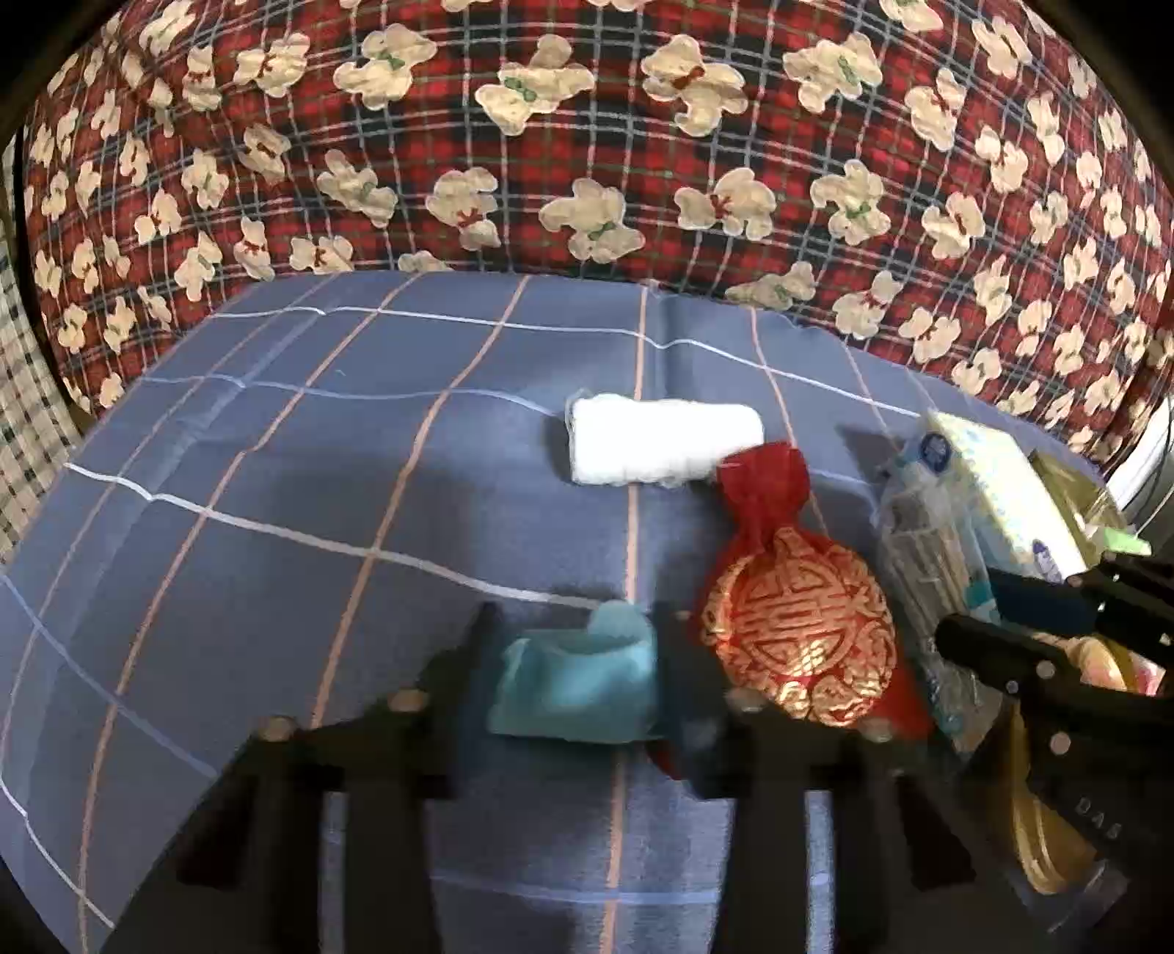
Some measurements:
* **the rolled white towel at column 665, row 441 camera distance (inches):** 6.5
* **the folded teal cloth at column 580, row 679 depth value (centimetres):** 10.4
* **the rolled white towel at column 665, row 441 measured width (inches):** 1.4
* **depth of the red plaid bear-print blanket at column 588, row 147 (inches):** 9.2
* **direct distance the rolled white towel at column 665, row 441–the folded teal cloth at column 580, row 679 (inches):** 3.8
